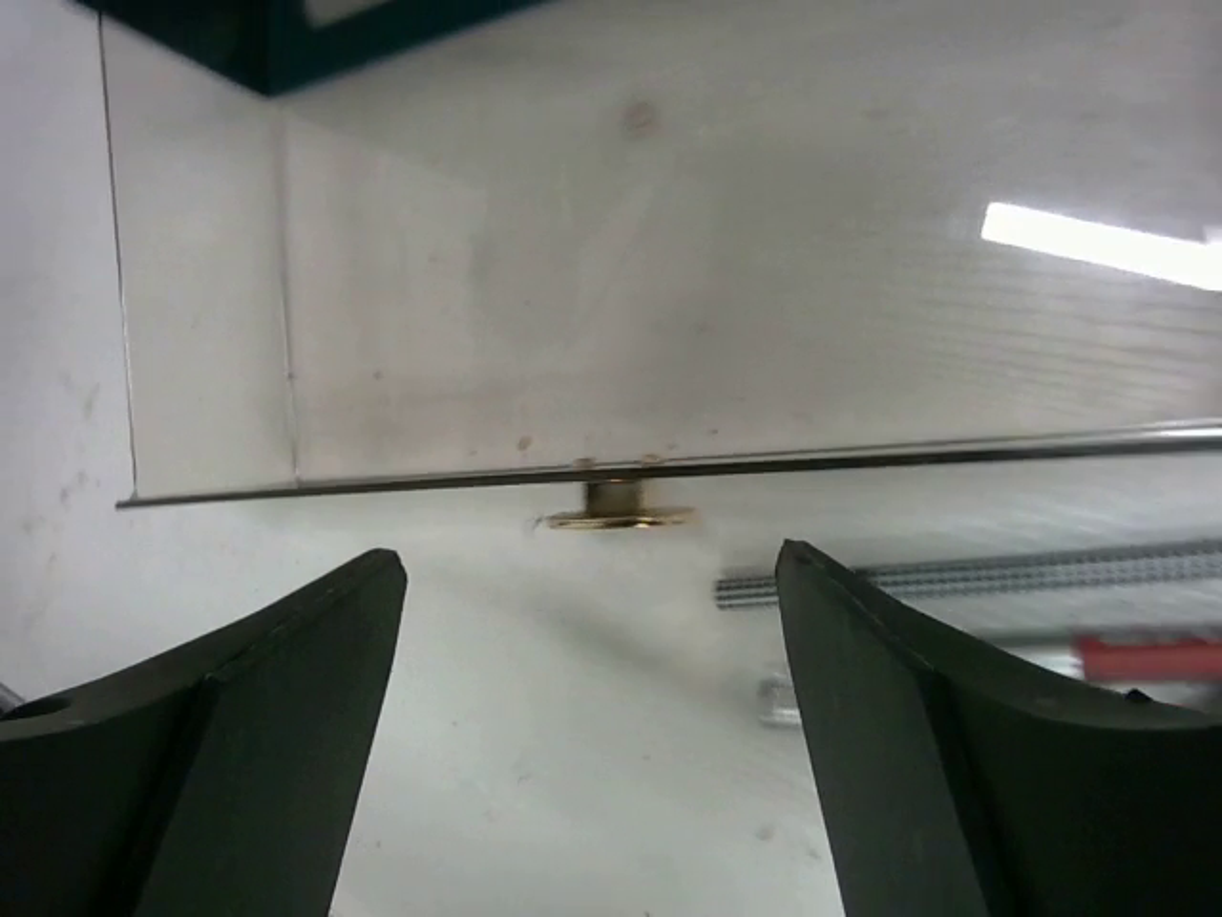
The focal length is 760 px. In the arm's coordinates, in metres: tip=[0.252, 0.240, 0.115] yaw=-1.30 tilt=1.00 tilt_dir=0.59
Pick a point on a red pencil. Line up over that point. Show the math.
Red pencil: pixel (1150, 660)
Going straight down, the gripper lands at: (726, 541)
Error right in the image ≈ 0.106 m
Error up in the image ≈ -0.026 m
Image right, in the arm's axes = (cos(yaw), sin(yaw)) = (cos(-1.30), sin(-1.30)) = (0.267, -0.964)
Image up, in the arm's axes = (-sin(yaw), cos(yaw)) = (0.964, 0.267)
Move = error right · image right + error up · image up = 0.106 · (0.267, -0.964) + (-0.026) · (0.964, 0.267) = (0.003, -0.109) m
Target = tip + move = (0.252, 0.240) + (0.003, -0.109) = (0.255, 0.131) m
Length of the move = √(0.003² + (-0.109)²) = 0.109 m
Lined up already (within 0.02 m)? 0.109 ≥ 0.02, so no
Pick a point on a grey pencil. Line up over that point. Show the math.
Grey pencil: pixel (974, 570)
Going straight down, the gripper lands at: (726, 541)
Error right in the image ≈ 0.069 m
Error up in the image ≈ -0.007 m
Image right, in the arm's axes = (cos(yaw), sin(yaw)) = (cos(-1.30), sin(-1.30)) = (0.267, -0.964)
Image up, in the arm's axes = (-sin(yaw), cos(yaw)) = (0.964, 0.267)
Move = error right · image right + error up · image up = 0.069 · (0.267, -0.964) + (-0.007) · (0.964, 0.267) = (0.012, -0.068) m
Target = tip + move = (0.252, 0.240) + (0.012, -0.068) = (0.264, 0.172) m
Length of the move = √(0.012² + (-0.068)²) = 0.069 m
Lined up already (within 0.02 m)? 0.069 ≥ 0.02, so no
